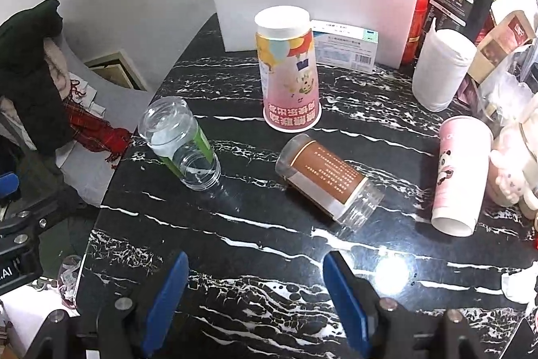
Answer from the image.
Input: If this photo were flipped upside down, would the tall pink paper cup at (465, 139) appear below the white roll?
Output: no
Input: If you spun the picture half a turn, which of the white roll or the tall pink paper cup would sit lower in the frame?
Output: the white roll
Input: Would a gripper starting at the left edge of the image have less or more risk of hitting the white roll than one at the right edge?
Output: less
